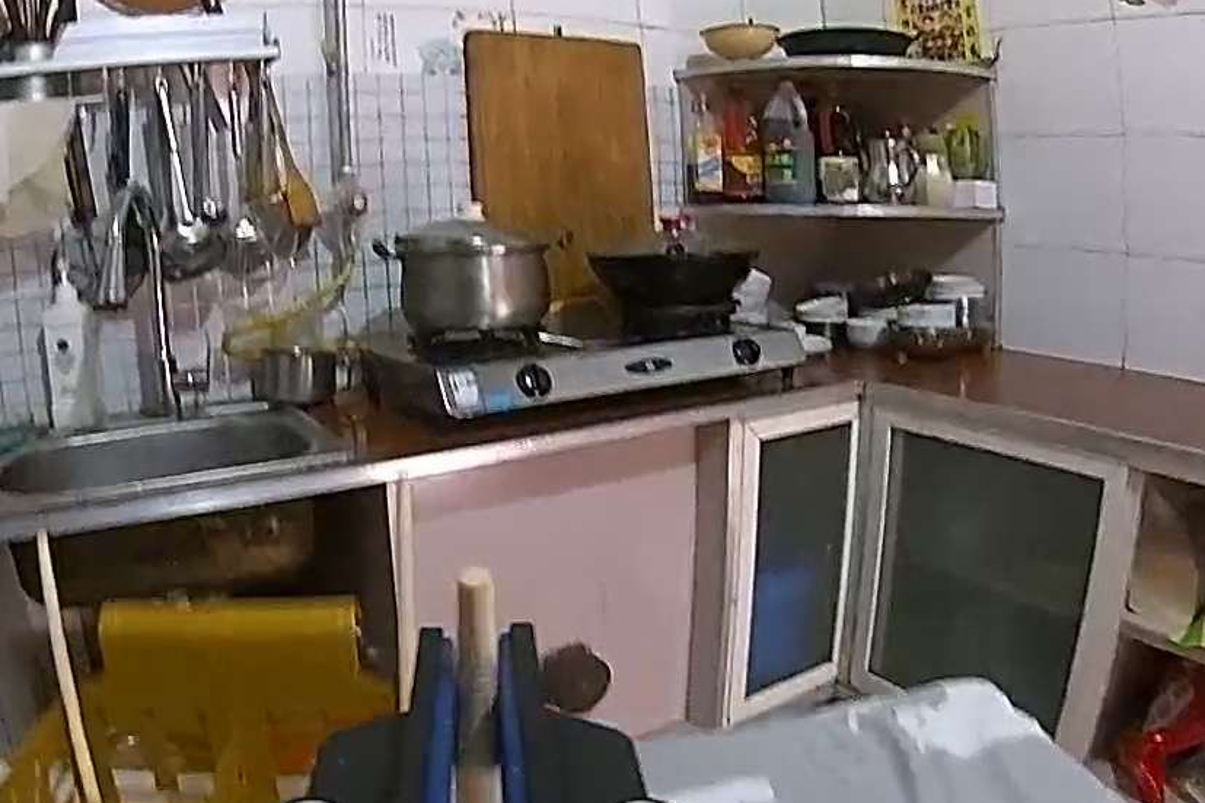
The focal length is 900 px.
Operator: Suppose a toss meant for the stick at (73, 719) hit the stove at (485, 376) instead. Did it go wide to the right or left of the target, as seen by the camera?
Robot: right
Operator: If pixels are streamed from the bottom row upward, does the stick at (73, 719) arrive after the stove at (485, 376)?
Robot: no
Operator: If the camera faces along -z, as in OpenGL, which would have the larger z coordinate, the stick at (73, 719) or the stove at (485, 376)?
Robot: the stick
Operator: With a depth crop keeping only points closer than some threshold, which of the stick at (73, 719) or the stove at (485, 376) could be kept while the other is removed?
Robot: the stick
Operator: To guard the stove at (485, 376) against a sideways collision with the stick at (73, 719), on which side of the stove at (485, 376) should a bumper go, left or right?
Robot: left
